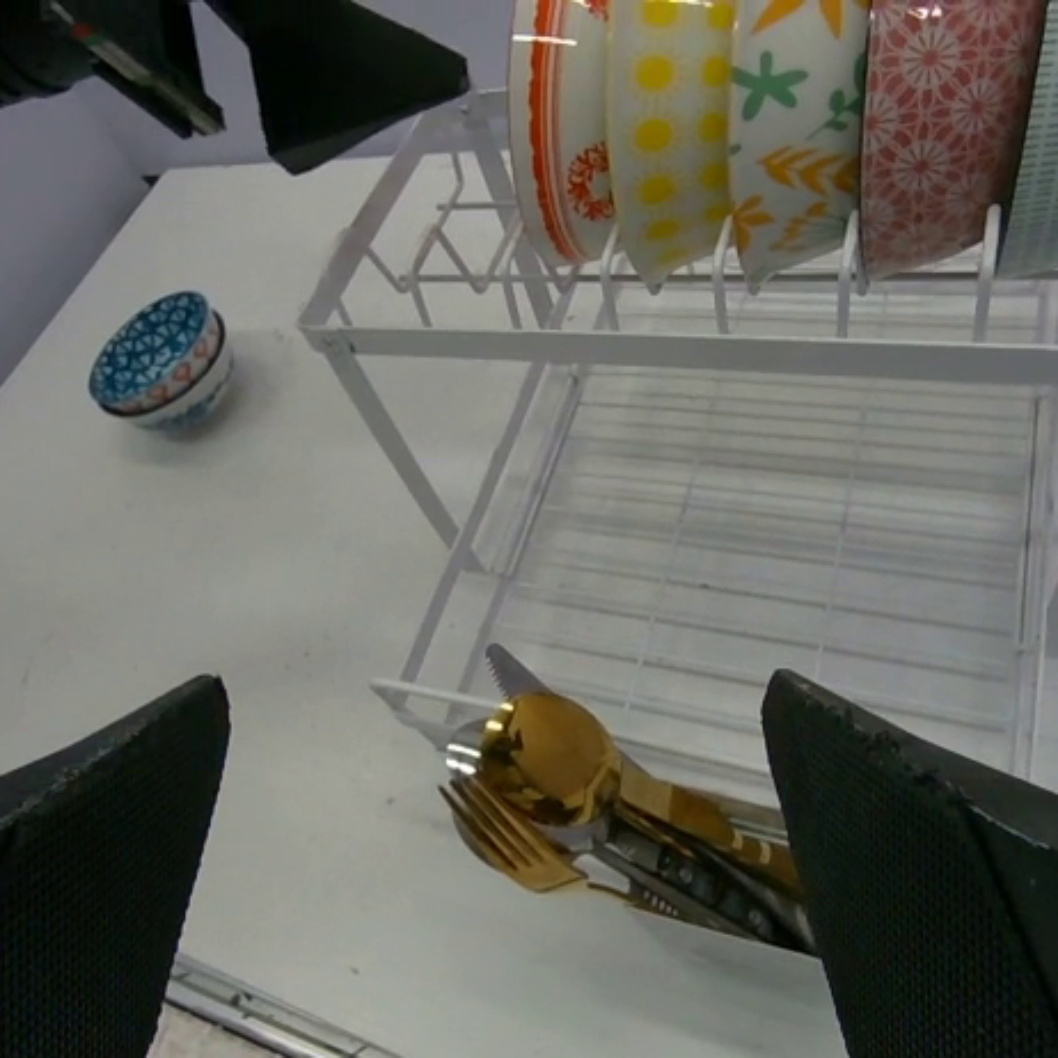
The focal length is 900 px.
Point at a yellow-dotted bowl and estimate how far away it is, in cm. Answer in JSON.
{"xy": [665, 127], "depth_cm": 24.6}
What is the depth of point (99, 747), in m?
0.108
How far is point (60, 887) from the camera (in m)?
0.092
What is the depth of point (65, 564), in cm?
69.6
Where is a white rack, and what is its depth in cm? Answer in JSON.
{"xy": [736, 349], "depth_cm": 28.4}
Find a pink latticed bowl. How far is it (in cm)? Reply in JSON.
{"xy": [944, 115], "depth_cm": 22.0}
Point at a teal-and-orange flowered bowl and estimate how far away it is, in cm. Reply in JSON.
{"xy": [795, 115], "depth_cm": 23.2}
